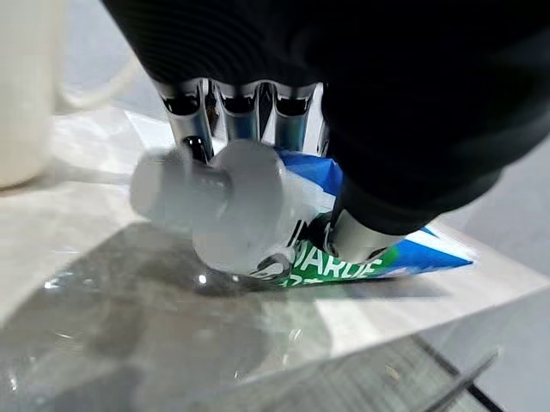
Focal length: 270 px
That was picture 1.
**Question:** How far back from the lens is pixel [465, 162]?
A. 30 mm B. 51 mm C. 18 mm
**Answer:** B

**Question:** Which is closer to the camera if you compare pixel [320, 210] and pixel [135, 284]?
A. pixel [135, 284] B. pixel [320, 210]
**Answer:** A

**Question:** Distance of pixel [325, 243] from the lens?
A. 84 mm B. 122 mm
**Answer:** B

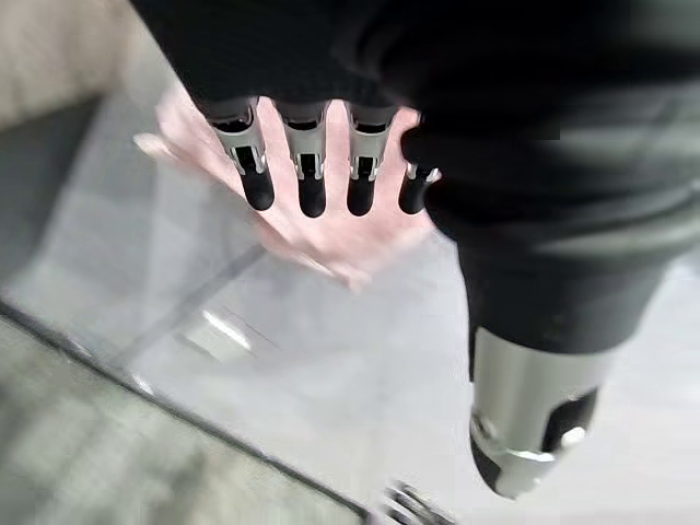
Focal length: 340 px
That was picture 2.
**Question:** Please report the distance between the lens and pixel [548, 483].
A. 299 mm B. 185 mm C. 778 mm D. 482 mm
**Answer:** C

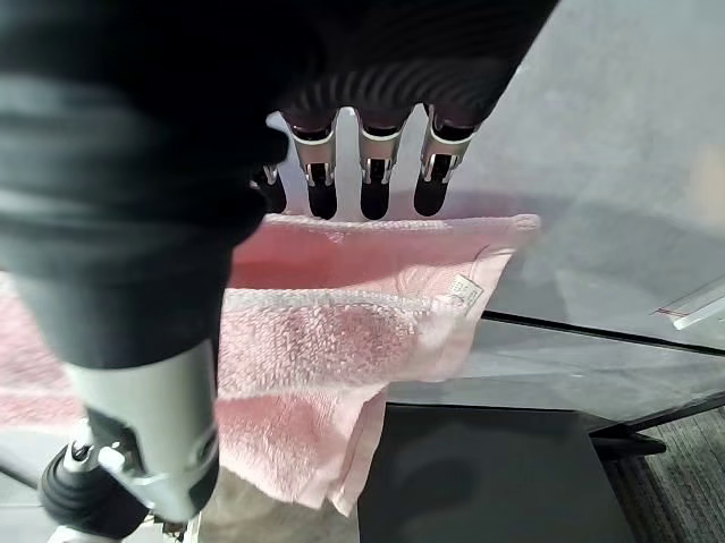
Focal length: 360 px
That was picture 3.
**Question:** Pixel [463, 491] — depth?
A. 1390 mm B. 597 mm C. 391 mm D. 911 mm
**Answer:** C

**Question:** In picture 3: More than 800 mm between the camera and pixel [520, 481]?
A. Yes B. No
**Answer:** B

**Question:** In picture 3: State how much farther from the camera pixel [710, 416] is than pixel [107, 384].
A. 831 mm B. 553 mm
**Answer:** B

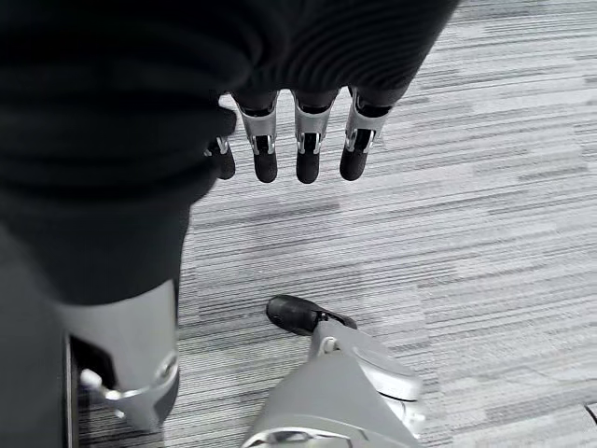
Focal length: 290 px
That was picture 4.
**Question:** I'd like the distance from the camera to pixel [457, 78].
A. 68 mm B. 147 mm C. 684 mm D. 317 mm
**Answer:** C

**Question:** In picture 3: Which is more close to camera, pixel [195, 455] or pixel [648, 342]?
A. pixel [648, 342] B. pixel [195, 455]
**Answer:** B

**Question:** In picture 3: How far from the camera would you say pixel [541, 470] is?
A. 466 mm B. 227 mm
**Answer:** A

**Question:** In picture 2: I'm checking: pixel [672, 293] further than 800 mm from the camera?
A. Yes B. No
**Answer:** B

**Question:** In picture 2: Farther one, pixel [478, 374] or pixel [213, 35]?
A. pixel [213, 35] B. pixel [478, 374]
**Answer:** B

